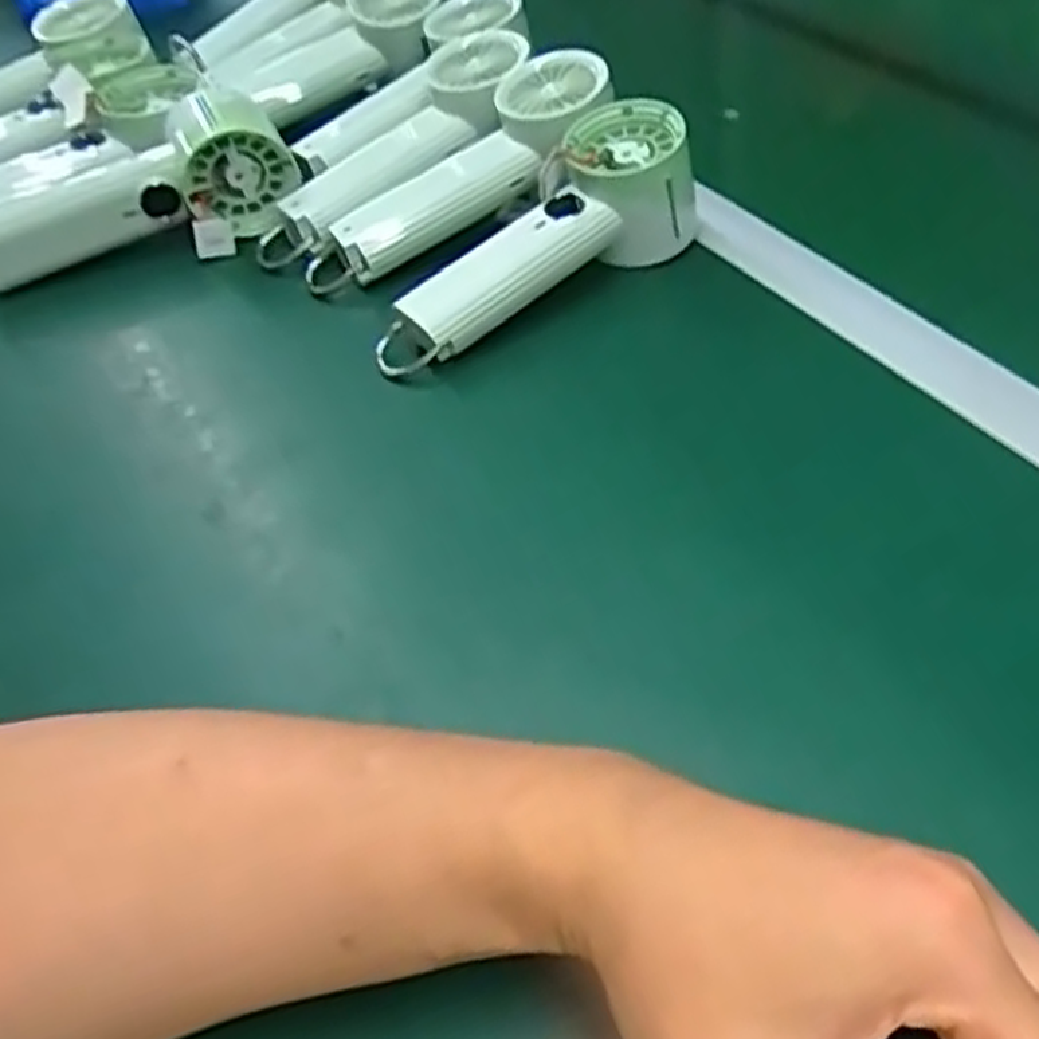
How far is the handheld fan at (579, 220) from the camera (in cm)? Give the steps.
Edge pixels: (375, 347), (696, 201)
Physical span ~ 17.8 cm
Span in the image = sqrt((696 - 375)**2 + (347 - 201)**2) = 353 px
Focal length ~ 1020 px
Depth = focal length * physical span / span in the image = 1020 * 17.8 / 353 = 51.4 cm
